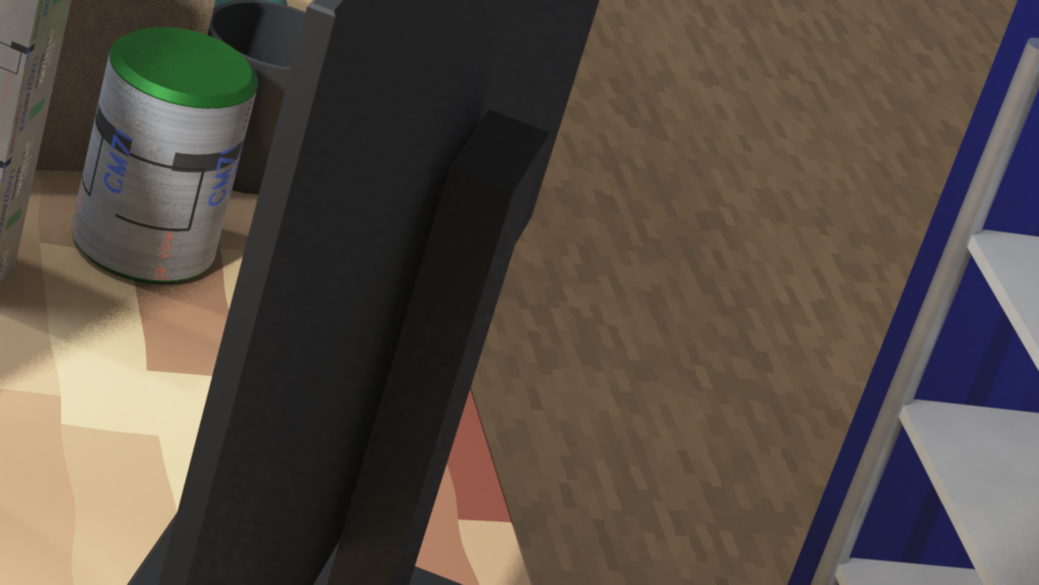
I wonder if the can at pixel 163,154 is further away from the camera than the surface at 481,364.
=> no
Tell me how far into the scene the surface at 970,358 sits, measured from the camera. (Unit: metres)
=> 2.68 m
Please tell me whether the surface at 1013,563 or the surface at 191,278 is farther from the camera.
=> the surface at 1013,563
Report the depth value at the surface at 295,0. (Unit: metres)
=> 1.80 m
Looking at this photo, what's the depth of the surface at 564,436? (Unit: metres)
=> 3.23 m
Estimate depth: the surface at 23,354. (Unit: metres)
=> 1.42 m
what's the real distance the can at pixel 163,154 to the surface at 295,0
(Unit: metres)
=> 0.37 m
